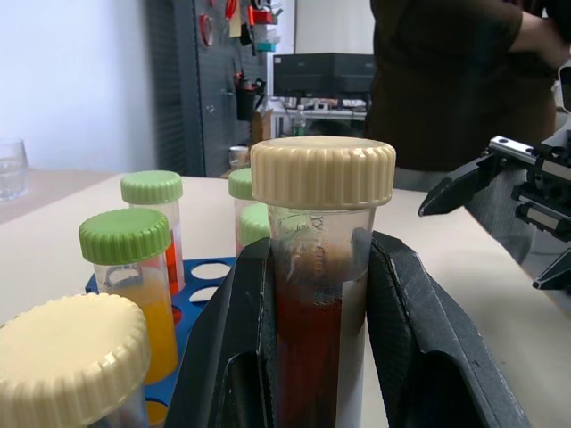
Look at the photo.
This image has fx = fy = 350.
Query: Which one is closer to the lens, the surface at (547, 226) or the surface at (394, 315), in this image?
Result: the surface at (394, 315)
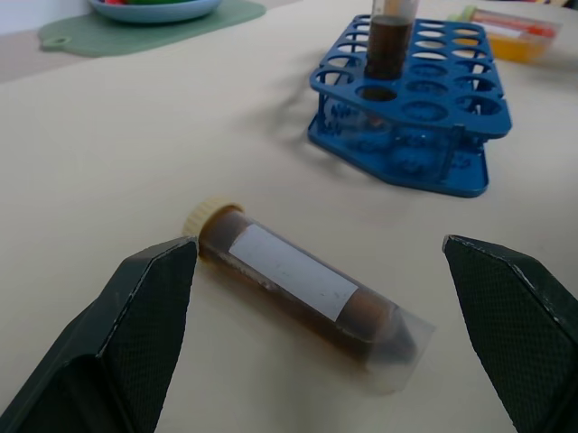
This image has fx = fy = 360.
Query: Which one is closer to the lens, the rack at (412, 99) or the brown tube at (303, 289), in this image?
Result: the brown tube
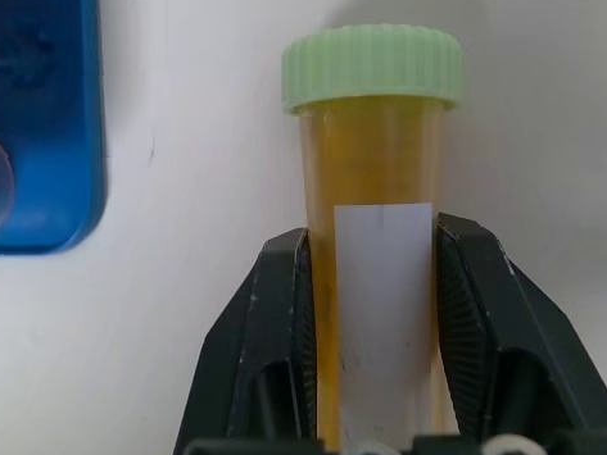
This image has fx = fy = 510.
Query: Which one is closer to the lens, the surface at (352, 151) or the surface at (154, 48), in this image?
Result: the surface at (352, 151)
